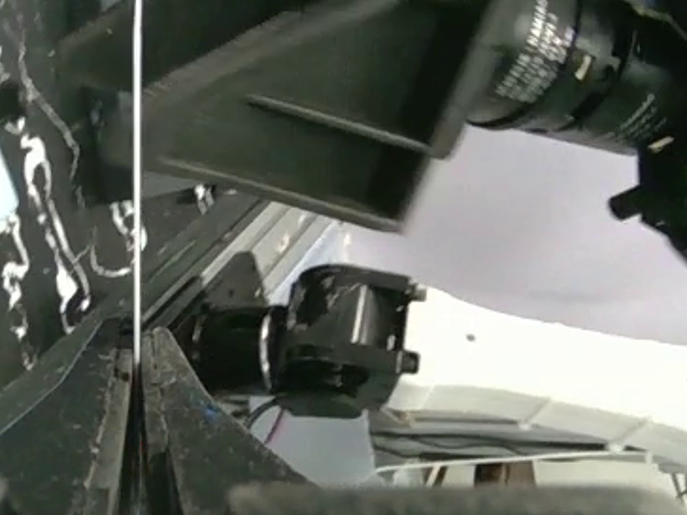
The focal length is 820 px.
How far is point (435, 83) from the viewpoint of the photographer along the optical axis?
0.208 meters

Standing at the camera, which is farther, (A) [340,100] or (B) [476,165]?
(B) [476,165]

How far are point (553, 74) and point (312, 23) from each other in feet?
0.275

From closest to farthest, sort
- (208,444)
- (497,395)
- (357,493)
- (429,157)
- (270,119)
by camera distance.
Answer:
1. (357,493)
2. (208,444)
3. (270,119)
4. (429,157)
5. (497,395)

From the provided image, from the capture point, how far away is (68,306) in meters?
0.447

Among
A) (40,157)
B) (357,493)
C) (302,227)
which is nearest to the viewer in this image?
(357,493)

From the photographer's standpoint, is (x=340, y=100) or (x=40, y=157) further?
(x=40, y=157)

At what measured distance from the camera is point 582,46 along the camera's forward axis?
0.243 meters

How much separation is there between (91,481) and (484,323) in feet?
1.451

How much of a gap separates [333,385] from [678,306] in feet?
1.290

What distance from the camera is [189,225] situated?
578 millimetres

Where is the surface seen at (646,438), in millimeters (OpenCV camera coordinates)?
(162, 100, 503)

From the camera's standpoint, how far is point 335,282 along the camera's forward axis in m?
0.511

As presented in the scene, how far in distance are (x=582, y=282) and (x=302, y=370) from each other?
0.366 m

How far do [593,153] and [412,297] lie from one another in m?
0.288

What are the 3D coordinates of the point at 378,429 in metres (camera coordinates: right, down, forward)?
(0.026, 0.146, 0.725)

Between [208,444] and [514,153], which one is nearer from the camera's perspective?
[208,444]

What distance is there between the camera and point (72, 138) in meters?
0.462

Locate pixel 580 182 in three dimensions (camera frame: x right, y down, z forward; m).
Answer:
(0.189, -0.063, 0.739)

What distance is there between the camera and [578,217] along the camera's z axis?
0.752m

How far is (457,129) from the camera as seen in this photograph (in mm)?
214

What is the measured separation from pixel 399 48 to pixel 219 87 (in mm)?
45

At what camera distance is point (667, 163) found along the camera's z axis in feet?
0.984
